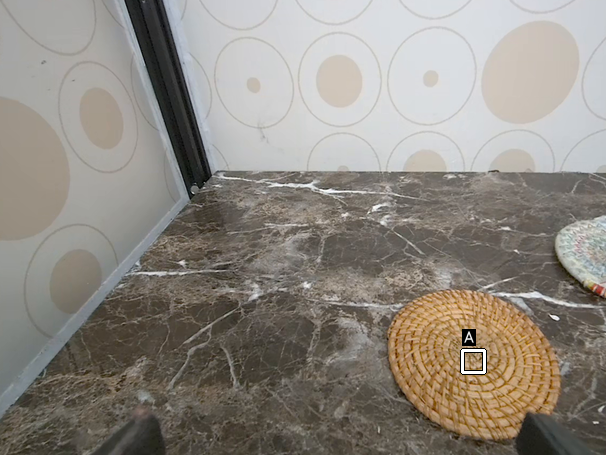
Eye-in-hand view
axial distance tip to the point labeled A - 0.11 m
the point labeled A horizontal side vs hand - right
